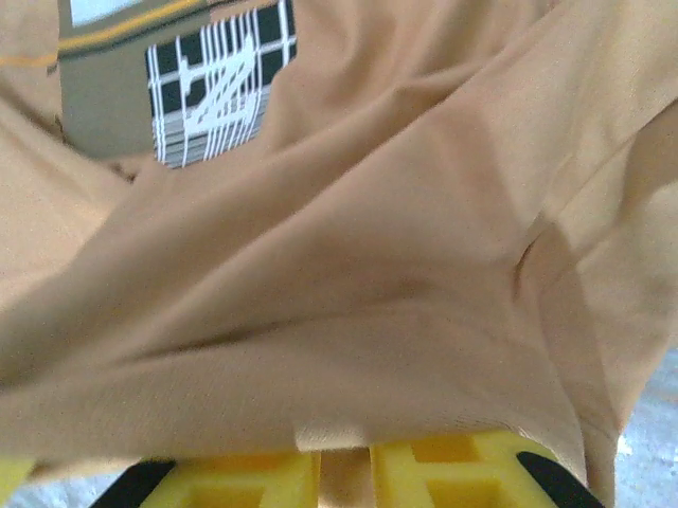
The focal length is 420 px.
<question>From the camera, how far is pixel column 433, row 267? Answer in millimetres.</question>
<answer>Approx. 107 millimetres.</answer>
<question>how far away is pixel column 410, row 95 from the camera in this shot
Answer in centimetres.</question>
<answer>Approx. 12.7 centimetres.</answer>
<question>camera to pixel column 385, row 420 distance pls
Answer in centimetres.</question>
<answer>Approx. 6.8 centimetres.</answer>
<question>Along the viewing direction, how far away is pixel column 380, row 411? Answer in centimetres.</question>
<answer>Approx. 6.9 centimetres.</answer>
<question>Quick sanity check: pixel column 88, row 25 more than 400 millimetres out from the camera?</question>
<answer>No.</answer>
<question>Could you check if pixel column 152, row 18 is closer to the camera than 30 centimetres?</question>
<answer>Yes.</answer>
